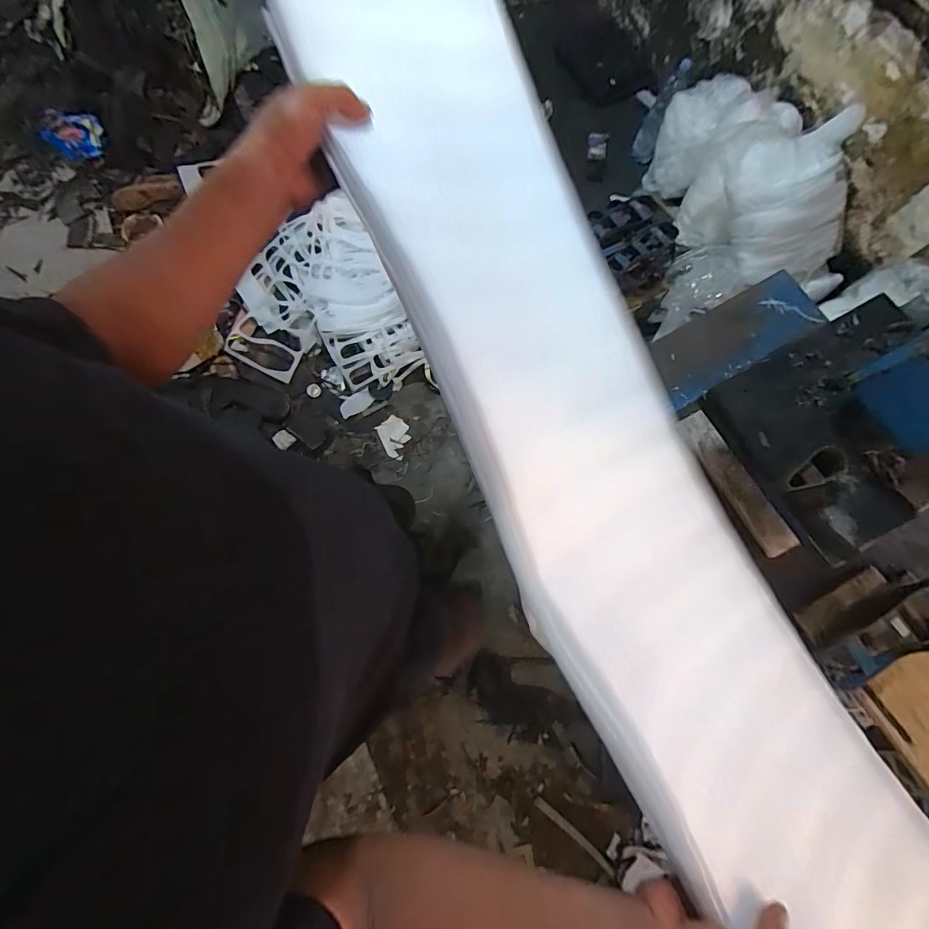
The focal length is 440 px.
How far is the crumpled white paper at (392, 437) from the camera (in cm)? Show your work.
Edge pixels: (382, 421), (401, 459)
Physical span ≈ 14.2 cm
Span in pixels = √((401 − 382)² + (459 − 421)²) = 42 px
Distance = focal length × physical span ÷ span in pixels = 440 × 14.2 ÷ 42 = 148.8 cm
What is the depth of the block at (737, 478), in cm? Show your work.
Edge pixels: (683, 418), (785, 552)
Physical span ≈ 24.4 cm
Span in pixels = √((785 − 683)² + (552 − 418)²) = 168 px
Distance = focal length × physical span ÷ span in pixels = 440 × 24.4 ÷ 168 = 63.9 cm
